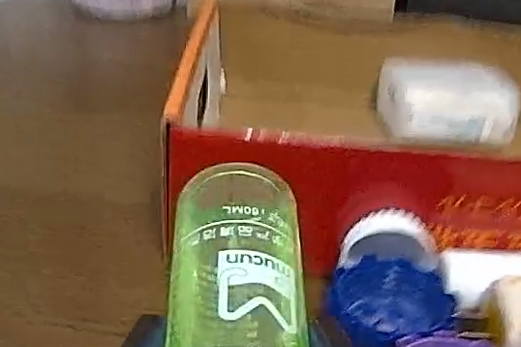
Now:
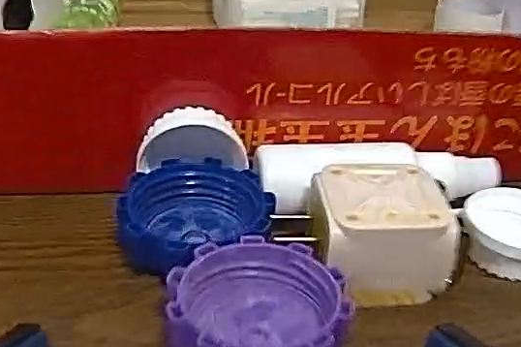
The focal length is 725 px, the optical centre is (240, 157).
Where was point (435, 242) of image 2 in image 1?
out of view
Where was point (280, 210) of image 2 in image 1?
[460, 309]
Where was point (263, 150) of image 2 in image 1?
[447, 255]
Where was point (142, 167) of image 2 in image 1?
[346, 261]
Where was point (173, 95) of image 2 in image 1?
[377, 201]
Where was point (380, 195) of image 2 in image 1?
out of view
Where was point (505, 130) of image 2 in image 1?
out of view
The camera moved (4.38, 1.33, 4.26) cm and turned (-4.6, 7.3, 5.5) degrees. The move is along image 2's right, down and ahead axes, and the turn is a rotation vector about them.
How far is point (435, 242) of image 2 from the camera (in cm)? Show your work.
In image 1: out of view, so can't triangulate
Estimated depth ≈ 22.2 cm
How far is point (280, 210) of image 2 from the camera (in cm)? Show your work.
In image 1: (460, 309)
Lens distortion: too large to triangulate
Estimated depth ≈ 26.1 cm
